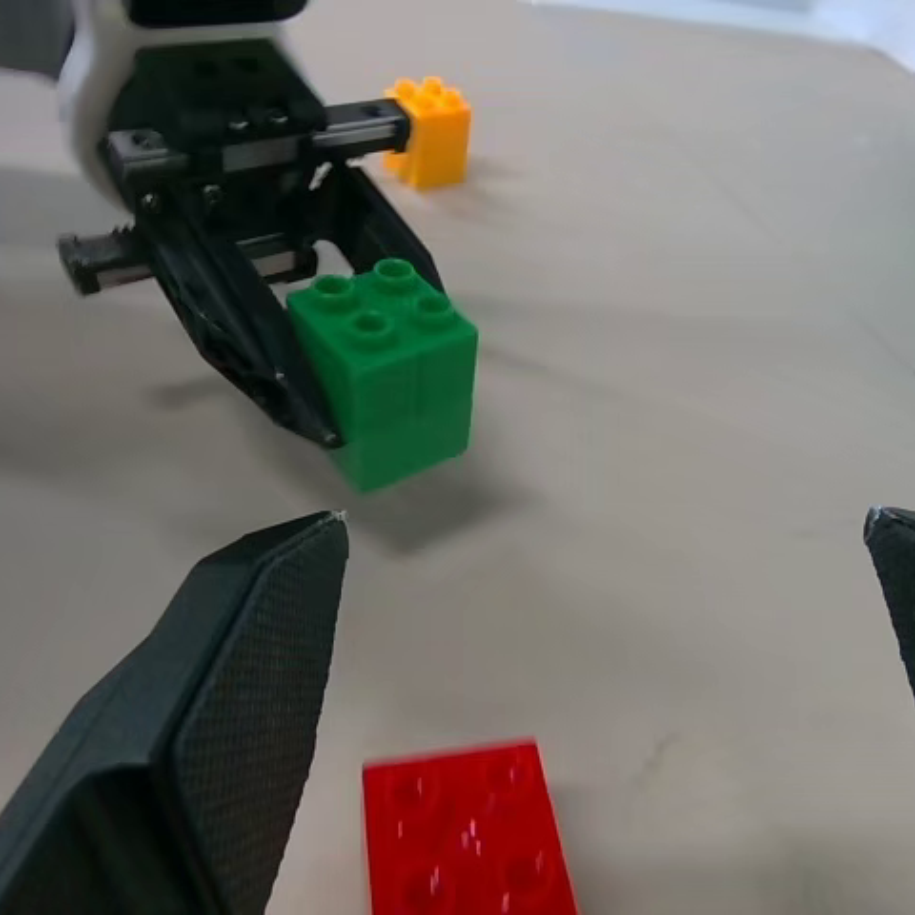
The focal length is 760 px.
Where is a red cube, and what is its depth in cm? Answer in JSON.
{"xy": [460, 828], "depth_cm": 12.2}
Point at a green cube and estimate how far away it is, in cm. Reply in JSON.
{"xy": [380, 370], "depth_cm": 15.9}
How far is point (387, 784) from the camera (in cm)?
12.6
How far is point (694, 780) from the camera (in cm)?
17.2
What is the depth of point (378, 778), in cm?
12.7
